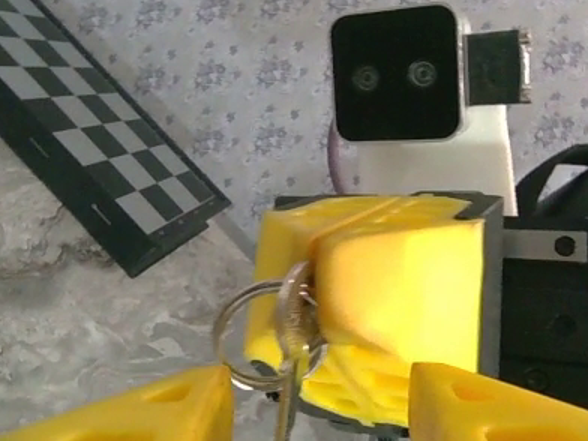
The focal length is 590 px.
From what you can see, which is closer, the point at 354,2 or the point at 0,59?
the point at 0,59

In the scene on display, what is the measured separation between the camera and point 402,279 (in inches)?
4.17

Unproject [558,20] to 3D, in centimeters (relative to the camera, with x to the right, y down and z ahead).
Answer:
(30.5, -23.0, 65.1)

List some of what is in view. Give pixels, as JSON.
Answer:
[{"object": "silvery ring", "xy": [231, 332]}, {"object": "key", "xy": [282, 422]}]

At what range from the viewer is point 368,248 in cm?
10.4

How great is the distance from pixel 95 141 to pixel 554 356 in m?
0.478

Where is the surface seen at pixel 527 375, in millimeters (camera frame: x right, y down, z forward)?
(61, 41, 156)

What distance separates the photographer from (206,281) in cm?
60.5

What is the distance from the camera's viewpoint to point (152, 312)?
1.667 feet

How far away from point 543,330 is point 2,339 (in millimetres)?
339

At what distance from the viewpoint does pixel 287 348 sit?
10.2 cm

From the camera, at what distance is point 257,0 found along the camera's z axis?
72.9 centimetres

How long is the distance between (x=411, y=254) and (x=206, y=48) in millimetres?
706

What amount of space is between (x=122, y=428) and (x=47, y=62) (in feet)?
1.928

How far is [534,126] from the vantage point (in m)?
0.683

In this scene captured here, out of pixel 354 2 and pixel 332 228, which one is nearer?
pixel 332 228

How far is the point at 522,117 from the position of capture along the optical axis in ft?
2.244

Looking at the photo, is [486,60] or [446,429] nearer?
[446,429]
